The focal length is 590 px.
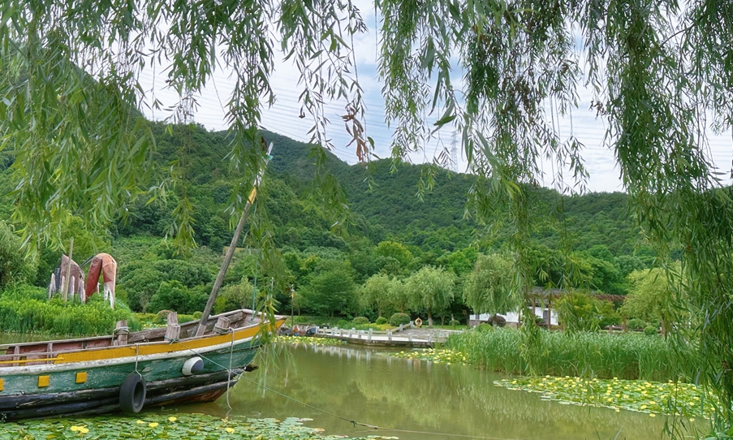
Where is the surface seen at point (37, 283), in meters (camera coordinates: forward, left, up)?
(25.21, 14.26, -2.77)

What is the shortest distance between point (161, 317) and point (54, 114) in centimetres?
2175

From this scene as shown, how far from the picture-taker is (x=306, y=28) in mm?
1638

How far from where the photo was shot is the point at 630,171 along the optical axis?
2.15 metres

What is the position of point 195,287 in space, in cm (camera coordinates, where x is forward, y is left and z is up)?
(2779, 816, -324)

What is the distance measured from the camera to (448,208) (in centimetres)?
600

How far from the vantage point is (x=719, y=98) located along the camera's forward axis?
81.2 inches

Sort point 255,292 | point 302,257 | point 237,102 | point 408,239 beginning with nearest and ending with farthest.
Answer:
point 237,102
point 255,292
point 408,239
point 302,257

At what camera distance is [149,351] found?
7068 millimetres

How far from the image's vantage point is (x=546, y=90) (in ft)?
9.46

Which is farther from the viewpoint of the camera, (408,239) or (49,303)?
(408,239)

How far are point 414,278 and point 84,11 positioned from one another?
2700cm

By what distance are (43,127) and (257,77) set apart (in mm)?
576

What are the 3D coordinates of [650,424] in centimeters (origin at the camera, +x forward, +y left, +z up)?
(682, -332, -240)

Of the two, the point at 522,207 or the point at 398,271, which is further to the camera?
the point at 398,271

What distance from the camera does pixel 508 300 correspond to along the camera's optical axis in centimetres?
338

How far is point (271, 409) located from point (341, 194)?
20.5ft

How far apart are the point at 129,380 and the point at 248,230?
5.75 m

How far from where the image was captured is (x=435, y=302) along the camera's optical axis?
2727cm

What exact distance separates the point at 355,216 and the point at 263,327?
44cm

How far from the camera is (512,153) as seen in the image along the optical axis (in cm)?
269

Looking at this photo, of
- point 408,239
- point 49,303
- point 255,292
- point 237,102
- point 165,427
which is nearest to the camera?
point 237,102

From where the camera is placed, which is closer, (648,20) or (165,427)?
(648,20)
